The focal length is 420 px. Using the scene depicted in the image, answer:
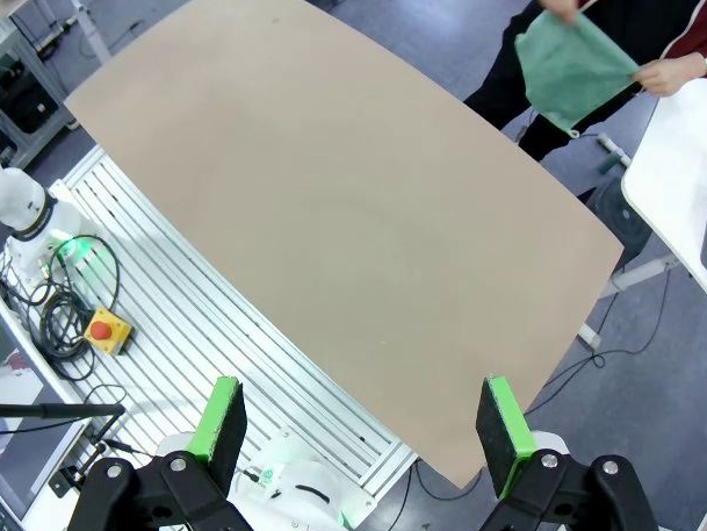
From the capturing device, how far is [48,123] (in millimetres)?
1670

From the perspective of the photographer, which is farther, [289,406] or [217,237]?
[289,406]

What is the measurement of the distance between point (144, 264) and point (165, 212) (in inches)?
7.11

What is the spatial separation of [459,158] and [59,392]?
94.8cm

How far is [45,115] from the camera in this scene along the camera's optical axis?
165.1 cm

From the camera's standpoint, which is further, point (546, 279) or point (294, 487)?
point (546, 279)

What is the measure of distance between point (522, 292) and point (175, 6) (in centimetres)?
248.6

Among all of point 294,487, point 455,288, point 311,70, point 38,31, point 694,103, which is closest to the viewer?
point 294,487

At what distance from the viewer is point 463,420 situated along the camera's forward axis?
66.2cm

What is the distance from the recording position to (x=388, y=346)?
2.263 feet

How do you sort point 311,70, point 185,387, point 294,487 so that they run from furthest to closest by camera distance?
point 311,70
point 185,387
point 294,487

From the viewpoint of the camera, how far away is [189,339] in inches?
31.75

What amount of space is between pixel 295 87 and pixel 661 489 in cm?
224.8

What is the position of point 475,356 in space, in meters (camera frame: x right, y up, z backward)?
(0.210, -0.155, -0.693)

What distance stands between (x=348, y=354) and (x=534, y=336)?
0.337 meters

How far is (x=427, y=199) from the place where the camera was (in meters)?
0.768

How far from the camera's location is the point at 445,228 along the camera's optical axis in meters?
0.754

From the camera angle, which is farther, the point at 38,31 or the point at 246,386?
the point at 38,31

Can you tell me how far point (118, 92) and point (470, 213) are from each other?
32.09 inches

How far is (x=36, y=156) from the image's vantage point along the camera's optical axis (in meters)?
1.737

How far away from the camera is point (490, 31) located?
6.872 feet

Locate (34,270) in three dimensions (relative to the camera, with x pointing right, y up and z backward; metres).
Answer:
(-0.723, -0.005, -0.760)

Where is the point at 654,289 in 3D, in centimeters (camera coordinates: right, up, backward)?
(148.6, -10.9, -170.7)
